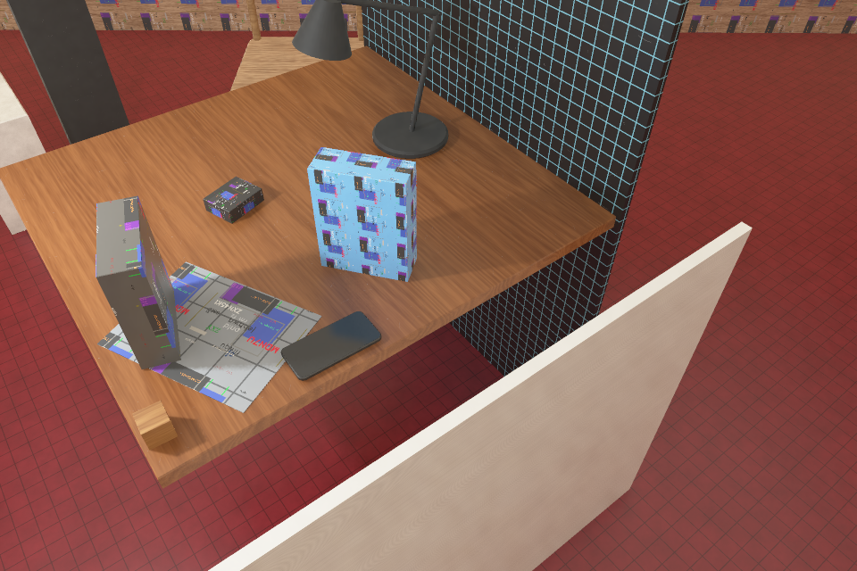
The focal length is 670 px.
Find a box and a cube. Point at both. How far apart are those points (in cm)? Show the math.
Box: pixel (233, 199), depth ≈ 127.6 cm
Cube: pixel (154, 425), depth ≈ 91.8 cm
Difference across the image ≈ 35.5 cm
Depth difference = 127.6 − 91.8 = 35.8 cm
Total distance = √(difference across the image² + depth difference²) = √(35.5² + 35.8²) = 50.4 cm
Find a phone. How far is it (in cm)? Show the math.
Location: (330, 345)
Edges: (289, 366), (372, 325)
Apparent span = √((372 − 289)² + (366 − 325)²) = 93 px
True span ≈ 14.7 cm
Depth = focal length × true span ÷ apparent span = 670 × 14.7 ÷ 93 = 105.9 cm
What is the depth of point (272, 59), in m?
2.335
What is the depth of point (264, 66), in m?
2.300
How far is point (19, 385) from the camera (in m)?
1.928
